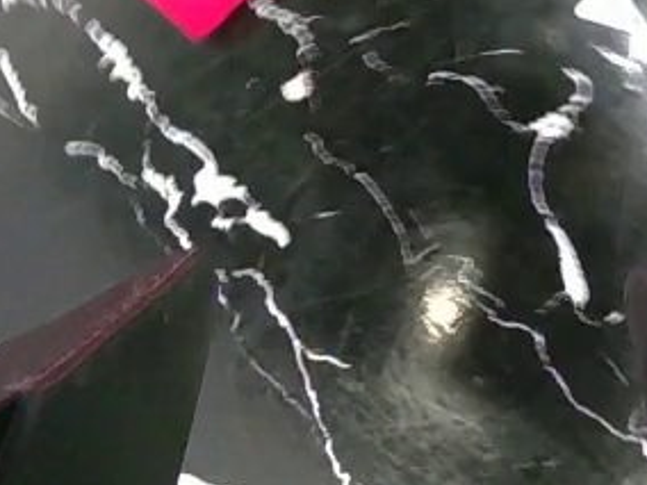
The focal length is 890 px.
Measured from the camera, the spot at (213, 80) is 20.9 cm away.
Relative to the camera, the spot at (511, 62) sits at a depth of 18.7 cm.
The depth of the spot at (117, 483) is 11.4 cm.
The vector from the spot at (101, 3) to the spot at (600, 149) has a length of 12.1 cm.
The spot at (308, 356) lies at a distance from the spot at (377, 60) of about 7.0 cm.
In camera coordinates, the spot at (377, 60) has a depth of 19.6 cm.
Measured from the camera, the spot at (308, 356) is 21.1 cm away.
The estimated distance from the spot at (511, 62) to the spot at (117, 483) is 12.0 cm.
